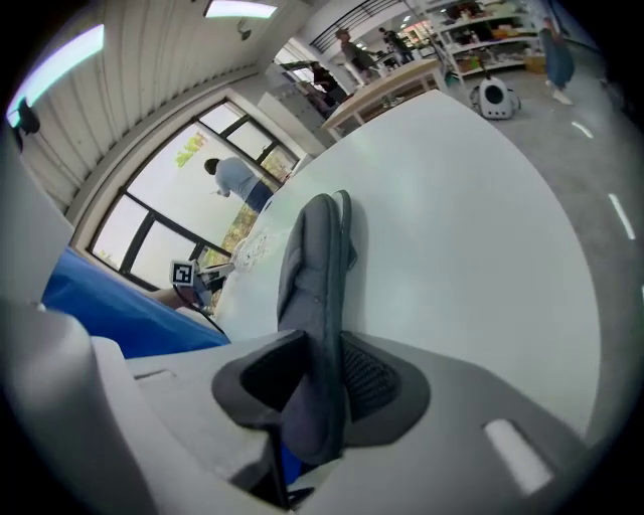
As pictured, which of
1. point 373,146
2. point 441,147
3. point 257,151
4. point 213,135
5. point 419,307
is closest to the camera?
point 419,307

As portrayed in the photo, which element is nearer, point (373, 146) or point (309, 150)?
point (373, 146)

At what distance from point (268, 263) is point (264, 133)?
3707 mm

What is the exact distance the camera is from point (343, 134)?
128.21 inches

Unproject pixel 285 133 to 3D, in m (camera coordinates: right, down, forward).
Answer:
(-0.798, -2.642, 2.634)

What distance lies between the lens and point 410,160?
0.17 meters

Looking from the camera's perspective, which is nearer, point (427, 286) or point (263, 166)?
point (427, 286)

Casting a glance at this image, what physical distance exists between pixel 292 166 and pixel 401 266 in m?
3.75

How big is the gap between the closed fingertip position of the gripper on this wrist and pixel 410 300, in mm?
76

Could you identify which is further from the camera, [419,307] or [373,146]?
[373,146]

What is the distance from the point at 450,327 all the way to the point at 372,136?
15.22 inches

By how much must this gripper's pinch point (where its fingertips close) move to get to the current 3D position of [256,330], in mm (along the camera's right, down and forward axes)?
(-110, 74, 133)

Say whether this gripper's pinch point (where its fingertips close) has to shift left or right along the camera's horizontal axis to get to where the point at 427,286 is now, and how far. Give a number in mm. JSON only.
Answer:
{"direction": "right", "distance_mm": 85}

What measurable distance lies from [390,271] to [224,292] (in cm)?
58.8

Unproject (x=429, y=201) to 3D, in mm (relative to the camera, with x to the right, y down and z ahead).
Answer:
(105, -56, 128)

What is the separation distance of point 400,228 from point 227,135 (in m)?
3.51

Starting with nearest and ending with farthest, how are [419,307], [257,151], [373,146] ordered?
[419,307] → [373,146] → [257,151]

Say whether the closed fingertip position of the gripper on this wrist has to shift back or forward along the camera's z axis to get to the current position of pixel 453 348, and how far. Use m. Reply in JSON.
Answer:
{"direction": "back", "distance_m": 0.038}

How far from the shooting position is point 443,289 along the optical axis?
0.301 feet

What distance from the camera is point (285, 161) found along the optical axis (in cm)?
300.2

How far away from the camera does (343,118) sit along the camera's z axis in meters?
0.96

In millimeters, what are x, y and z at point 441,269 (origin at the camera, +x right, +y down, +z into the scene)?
(89, 8, 97)

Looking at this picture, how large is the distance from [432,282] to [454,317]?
0.098 feet

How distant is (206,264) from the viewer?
1.94 metres

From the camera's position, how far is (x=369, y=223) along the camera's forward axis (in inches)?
6.82

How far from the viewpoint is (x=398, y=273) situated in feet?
0.40

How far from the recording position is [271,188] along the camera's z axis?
2765 millimetres
